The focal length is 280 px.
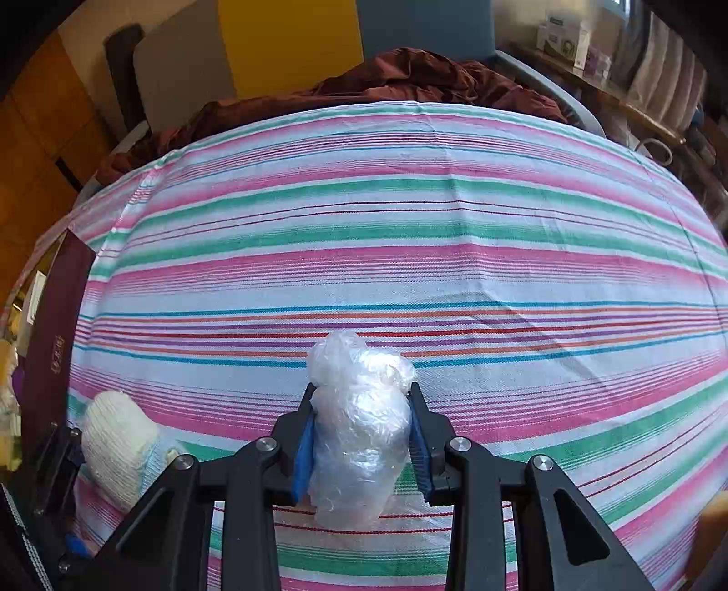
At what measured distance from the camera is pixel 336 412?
0.301ft

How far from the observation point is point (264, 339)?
0.140 metres

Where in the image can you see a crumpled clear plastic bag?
(359,433)

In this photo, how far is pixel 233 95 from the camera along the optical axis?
0.565 metres

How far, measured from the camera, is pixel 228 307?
5.91 inches

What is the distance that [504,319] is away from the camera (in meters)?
0.133

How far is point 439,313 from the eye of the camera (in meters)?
0.138

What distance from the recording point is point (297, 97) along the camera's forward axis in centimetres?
26.6

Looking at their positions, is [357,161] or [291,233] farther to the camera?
[357,161]

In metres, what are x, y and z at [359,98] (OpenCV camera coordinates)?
(-0.004, -0.265, 0.263)

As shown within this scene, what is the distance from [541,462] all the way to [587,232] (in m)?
0.180

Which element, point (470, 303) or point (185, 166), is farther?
point (185, 166)

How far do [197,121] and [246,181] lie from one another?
8.60 inches

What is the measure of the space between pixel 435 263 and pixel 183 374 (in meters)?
0.157

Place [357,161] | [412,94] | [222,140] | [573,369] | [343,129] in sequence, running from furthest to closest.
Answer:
[412,94]
[222,140]
[343,129]
[357,161]
[573,369]

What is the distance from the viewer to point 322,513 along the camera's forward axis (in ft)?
0.288

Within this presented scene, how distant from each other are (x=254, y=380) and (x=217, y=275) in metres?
0.077

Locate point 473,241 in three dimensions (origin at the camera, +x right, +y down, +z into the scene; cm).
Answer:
(6.7, -4.6, 15.6)
